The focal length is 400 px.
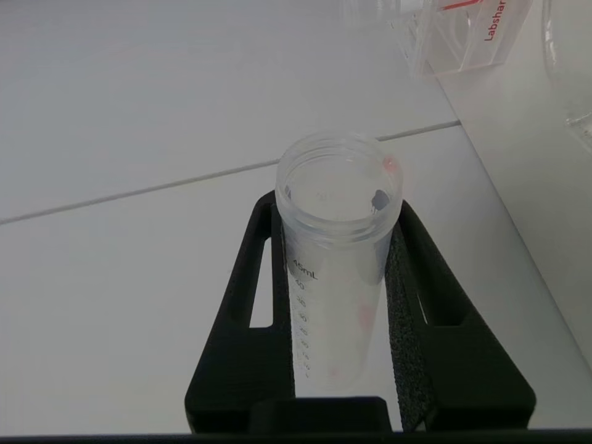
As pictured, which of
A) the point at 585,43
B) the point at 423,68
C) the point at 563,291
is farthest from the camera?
the point at 563,291

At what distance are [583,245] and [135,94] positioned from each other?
0.450 meters

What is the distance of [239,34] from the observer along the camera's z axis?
0.475 m

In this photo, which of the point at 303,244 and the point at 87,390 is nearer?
the point at 303,244

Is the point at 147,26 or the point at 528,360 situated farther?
the point at 147,26

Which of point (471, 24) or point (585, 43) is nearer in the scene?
point (585, 43)

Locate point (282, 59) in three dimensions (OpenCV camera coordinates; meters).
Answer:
(-0.015, -0.185, 0.452)

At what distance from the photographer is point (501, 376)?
0.220ft

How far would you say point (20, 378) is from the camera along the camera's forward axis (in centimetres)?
31.7

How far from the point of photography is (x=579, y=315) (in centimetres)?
31.3

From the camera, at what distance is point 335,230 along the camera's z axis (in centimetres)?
10.3

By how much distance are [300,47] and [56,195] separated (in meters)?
0.305

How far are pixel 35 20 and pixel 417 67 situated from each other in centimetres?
50.6

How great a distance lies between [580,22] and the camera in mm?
230

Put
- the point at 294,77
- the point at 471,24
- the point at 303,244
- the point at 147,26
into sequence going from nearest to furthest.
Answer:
the point at 303,244 → the point at 471,24 → the point at 294,77 → the point at 147,26

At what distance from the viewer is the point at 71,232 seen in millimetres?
371

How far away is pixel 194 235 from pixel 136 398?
0.456 ft

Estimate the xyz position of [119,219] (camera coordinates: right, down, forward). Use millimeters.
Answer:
(-165, -3, 374)

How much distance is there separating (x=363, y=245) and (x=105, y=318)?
0.976 ft

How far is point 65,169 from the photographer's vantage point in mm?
403

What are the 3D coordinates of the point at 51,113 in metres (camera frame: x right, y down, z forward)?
(-0.270, -0.120, 0.439)

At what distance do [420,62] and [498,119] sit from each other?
10.0 centimetres

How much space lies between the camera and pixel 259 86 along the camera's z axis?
43.6cm
